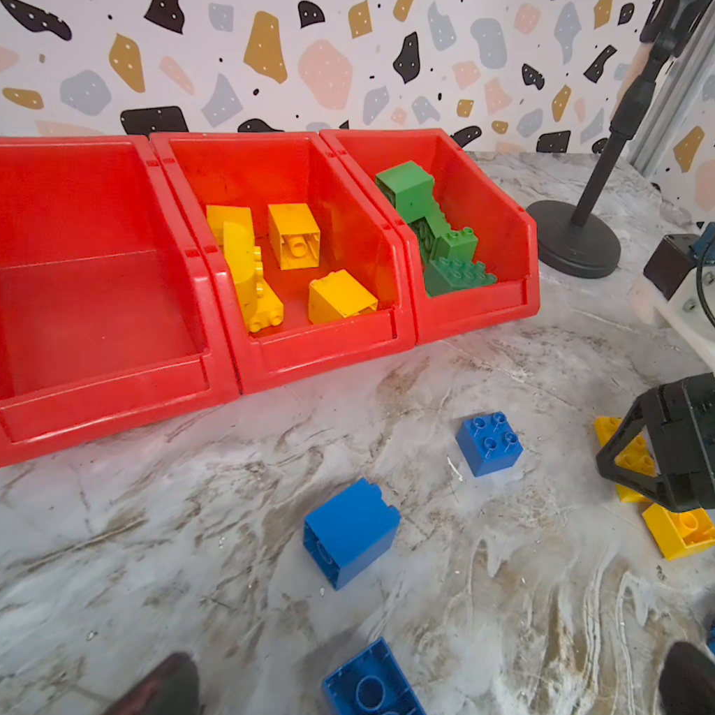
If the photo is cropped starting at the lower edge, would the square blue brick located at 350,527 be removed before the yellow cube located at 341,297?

yes

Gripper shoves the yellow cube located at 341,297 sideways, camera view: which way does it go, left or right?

left

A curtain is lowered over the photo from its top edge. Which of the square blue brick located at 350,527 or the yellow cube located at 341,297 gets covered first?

the yellow cube

